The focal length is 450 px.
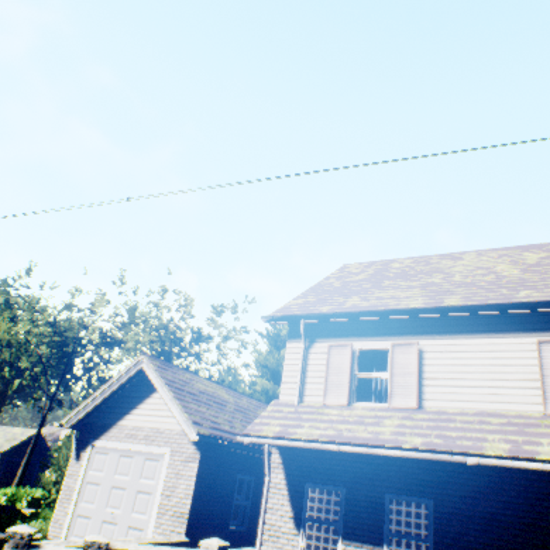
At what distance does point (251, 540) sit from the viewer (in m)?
14.6

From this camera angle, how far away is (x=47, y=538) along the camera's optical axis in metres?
14.2

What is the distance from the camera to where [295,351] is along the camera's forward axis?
12805mm

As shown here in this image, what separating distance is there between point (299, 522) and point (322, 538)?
25.0 inches

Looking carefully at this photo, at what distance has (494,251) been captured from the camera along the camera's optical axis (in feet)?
52.9

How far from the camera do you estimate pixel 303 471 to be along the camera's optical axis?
11.2 meters

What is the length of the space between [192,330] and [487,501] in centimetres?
4149

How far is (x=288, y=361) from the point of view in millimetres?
12777

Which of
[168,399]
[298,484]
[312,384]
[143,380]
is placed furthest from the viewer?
[143,380]

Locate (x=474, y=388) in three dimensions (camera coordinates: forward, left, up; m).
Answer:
(10.12, -4.59, -2.62)

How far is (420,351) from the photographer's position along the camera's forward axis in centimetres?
1108

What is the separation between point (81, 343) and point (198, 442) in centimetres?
2469

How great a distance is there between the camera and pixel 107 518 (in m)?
13.5

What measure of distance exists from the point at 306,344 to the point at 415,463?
4192 mm

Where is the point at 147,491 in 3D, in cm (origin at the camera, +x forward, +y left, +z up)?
(1321, 369, -635)

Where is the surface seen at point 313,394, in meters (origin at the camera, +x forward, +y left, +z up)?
(11.97, -1.07, -3.21)

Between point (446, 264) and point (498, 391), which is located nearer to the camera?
point (498, 391)

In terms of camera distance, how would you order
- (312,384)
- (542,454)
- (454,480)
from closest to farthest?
(542,454) < (454,480) < (312,384)

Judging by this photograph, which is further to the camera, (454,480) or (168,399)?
(168,399)

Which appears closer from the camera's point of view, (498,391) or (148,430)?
(498,391)

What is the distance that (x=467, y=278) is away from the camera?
13.1m

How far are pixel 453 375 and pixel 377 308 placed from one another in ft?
8.44

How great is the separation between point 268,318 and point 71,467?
27.6ft
